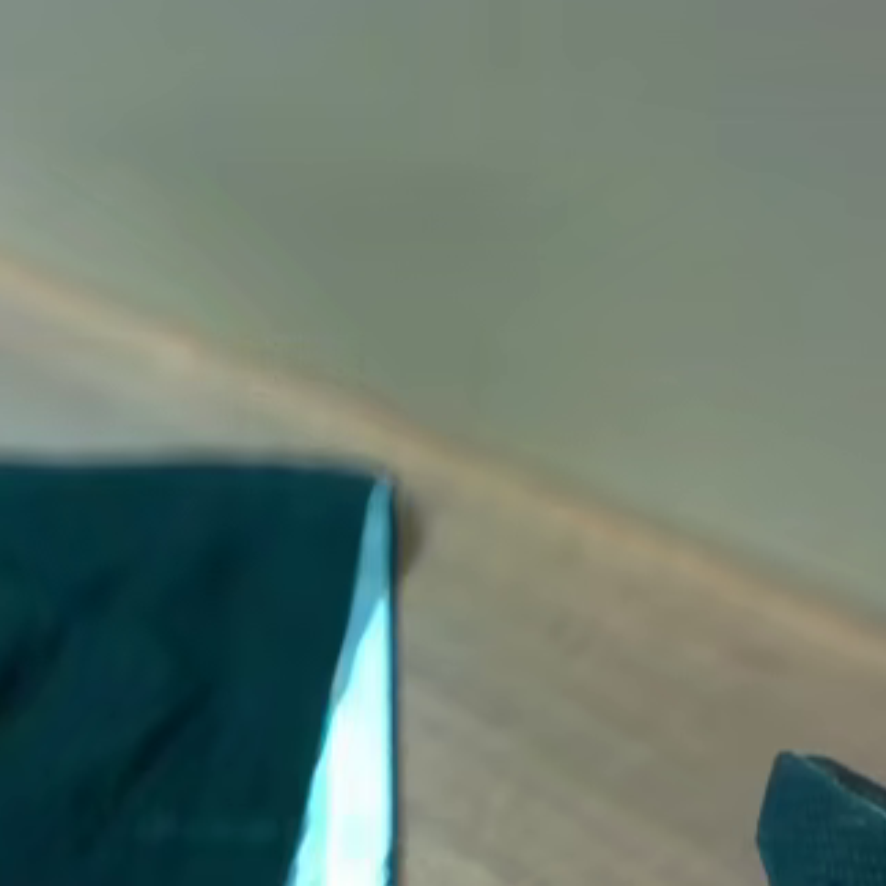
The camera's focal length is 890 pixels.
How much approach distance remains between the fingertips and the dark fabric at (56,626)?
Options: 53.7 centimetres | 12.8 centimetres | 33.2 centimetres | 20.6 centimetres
20.6 centimetres
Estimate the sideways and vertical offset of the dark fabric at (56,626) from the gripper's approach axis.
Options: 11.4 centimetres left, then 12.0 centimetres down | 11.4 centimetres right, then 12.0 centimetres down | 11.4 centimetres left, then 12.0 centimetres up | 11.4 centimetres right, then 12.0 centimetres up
11.4 centimetres left, then 12.0 centimetres down
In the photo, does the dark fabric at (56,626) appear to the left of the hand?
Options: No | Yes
Yes
